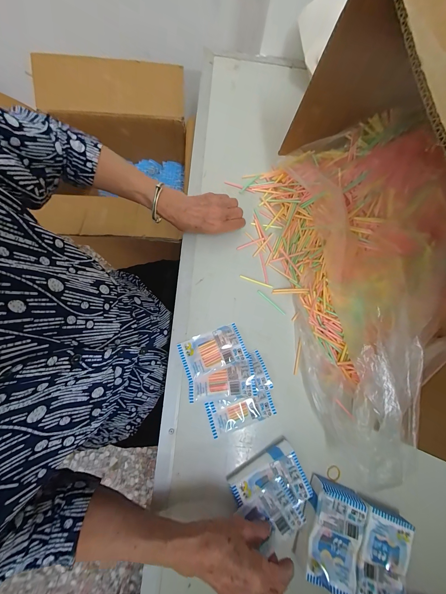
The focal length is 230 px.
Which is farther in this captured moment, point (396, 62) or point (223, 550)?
point (396, 62)

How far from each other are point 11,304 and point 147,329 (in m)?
0.230

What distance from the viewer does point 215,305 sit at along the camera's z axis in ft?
1.315

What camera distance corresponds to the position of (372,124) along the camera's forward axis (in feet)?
1.272

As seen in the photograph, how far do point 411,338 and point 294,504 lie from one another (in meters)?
0.287

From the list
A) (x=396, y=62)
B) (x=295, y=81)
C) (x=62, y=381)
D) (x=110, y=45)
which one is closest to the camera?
(x=62, y=381)

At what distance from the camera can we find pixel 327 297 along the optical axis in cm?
38.8

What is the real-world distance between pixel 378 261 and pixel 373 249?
2.3cm

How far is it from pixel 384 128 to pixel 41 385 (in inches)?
24.24

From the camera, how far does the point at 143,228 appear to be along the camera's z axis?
534mm

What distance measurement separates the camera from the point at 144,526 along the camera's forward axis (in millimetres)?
281

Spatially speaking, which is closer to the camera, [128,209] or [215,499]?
[215,499]

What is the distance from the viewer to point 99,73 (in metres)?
0.554

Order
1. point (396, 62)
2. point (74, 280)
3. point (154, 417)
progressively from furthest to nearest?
1. point (154, 417)
2. point (396, 62)
3. point (74, 280)

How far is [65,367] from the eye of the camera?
0.232 meters

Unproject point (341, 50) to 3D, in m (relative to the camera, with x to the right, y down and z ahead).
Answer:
(0.153, -0.319, 0.286)

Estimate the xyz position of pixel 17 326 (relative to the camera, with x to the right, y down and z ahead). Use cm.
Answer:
(-17.3, 2.4, 18.9)

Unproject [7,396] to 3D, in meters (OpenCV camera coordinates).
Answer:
(-0.173, 0.080, 0.182)

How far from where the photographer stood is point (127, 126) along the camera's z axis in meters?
0.627

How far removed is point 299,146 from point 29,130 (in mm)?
408

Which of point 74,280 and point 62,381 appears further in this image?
point 74,280

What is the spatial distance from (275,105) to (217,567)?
79.2 cm

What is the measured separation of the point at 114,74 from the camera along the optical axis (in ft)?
1.843
